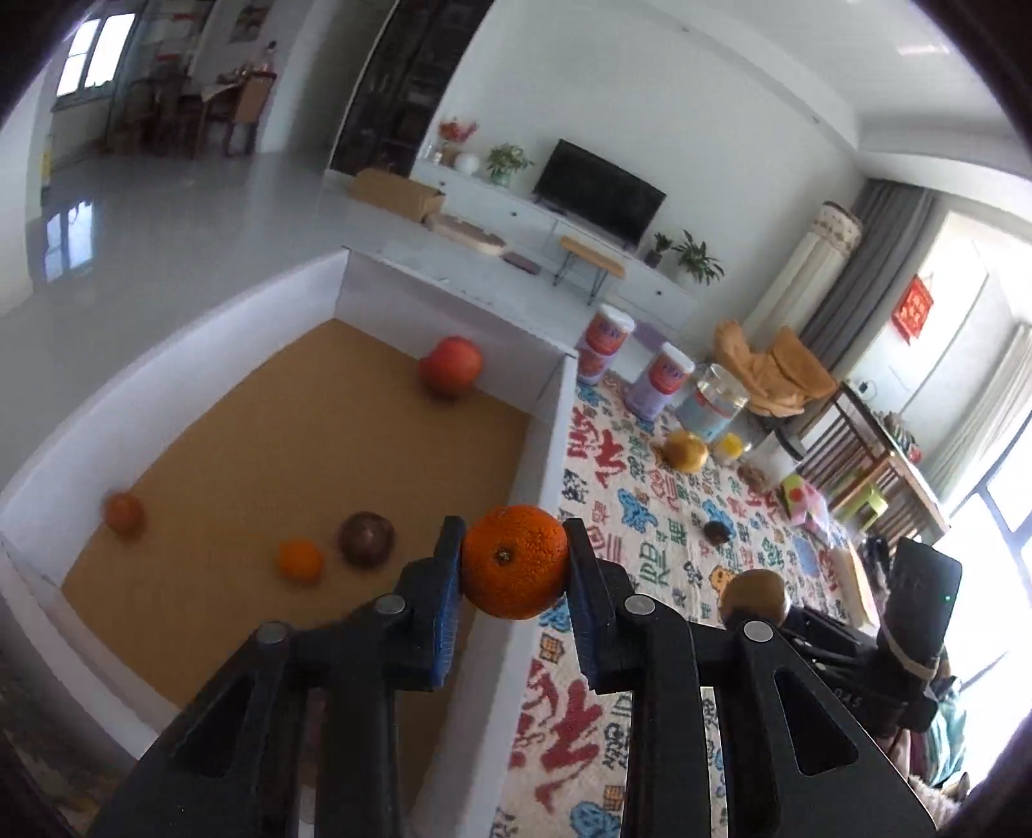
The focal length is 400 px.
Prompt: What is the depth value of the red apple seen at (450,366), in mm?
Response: roughly 408mm

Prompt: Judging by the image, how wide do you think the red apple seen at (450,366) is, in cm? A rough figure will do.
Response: roughly 7cm

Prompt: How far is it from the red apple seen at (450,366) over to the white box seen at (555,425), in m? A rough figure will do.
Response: roughly 0.14m

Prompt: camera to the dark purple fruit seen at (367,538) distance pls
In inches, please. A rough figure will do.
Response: roughly 10in

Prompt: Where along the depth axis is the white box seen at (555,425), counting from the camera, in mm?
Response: roughly 335mm

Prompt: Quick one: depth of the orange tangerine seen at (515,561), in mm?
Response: roughly 100mm

